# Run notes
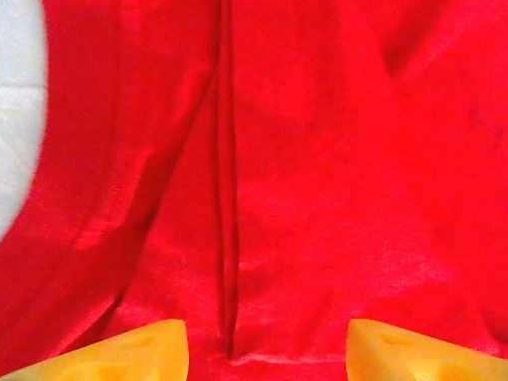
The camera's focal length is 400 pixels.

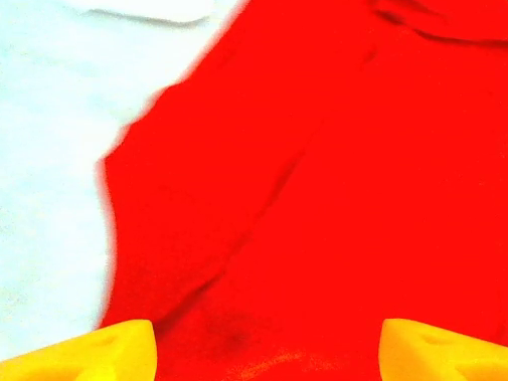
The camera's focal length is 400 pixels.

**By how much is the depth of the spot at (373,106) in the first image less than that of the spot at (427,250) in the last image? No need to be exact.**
0.11 metres.

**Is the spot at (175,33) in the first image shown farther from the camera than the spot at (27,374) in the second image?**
Yes.

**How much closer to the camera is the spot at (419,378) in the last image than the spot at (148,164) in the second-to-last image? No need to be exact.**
0.06 metres.

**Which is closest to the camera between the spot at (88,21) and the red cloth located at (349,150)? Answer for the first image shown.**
The spot at (88,21).

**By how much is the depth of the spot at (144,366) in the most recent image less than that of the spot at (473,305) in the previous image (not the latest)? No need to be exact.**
0.09 metres.

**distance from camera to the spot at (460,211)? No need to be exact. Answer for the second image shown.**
0.26 metres.

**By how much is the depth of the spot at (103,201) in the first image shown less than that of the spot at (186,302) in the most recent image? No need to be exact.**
0.10 metres.

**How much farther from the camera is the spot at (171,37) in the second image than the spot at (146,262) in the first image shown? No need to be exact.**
0.12 metres.

